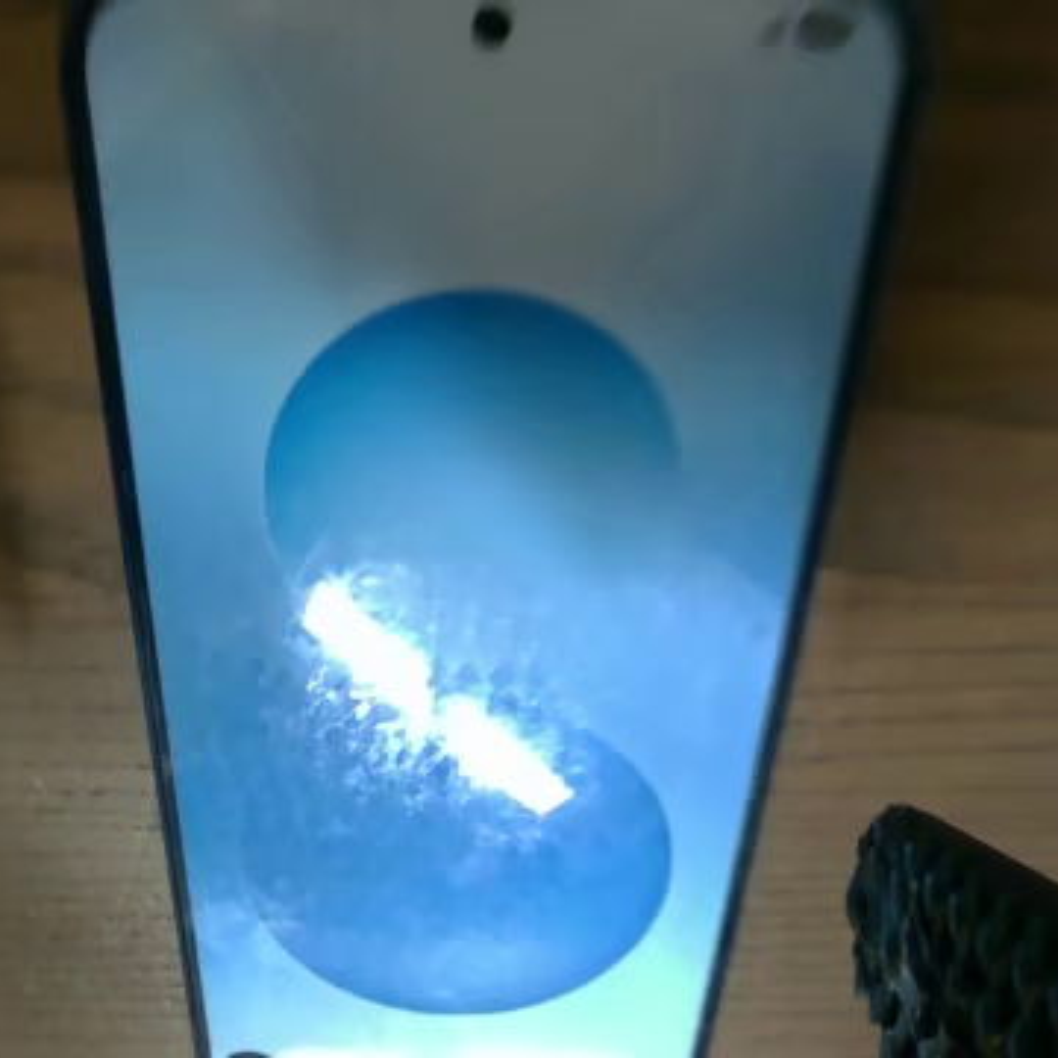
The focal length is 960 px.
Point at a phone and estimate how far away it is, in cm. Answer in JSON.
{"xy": [480, 230], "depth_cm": 9.1}
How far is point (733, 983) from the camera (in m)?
0.14
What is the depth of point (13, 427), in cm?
10.5
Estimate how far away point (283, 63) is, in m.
0.09
